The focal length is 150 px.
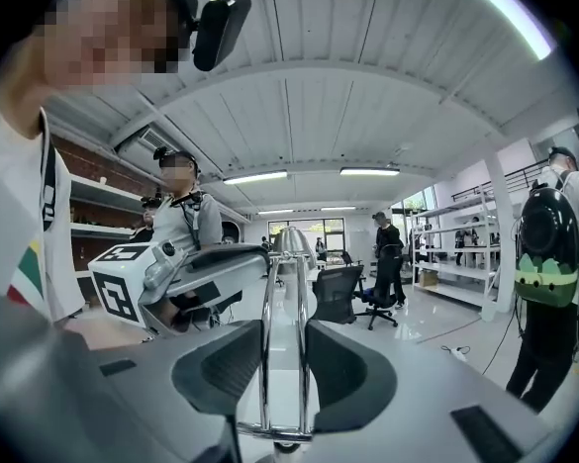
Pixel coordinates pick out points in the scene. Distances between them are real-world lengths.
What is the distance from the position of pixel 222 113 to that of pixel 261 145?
0.833 m

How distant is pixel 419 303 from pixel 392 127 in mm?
2940

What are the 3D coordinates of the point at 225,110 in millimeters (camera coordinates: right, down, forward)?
(-778, -1524, 1521)

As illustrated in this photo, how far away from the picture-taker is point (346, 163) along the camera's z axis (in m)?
2.741

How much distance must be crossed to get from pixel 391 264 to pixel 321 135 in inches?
81.19

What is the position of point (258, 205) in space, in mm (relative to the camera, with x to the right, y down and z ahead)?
(-908, -786, 4399)

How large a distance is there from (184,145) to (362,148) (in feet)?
9.598

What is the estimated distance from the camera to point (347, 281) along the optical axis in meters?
1.284

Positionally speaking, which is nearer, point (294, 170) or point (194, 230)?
point (194, 230)

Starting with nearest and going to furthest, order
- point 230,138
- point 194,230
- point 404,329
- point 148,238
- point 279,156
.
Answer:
point 194,230
point 148,238
point 404,329
point 230,138
point 279,156

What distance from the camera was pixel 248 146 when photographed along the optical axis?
227.1cm

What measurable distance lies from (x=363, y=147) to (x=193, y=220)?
108.45 inches

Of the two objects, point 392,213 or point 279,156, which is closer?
point 279,156

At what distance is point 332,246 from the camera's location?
177.58 inches

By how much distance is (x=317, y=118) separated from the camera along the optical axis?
5.793 ft

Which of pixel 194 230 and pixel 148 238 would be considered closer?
pixel 194 230

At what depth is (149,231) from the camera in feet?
3.756

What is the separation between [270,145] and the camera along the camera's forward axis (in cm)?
229.5

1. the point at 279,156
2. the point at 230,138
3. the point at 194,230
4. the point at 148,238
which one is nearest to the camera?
the point at 194,230

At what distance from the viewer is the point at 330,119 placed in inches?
69.62

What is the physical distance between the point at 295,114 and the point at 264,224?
3357 millimetres

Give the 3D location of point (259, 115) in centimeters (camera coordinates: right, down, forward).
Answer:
(-37.0, -151.1, 168.2)

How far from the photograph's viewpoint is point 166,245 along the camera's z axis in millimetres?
173
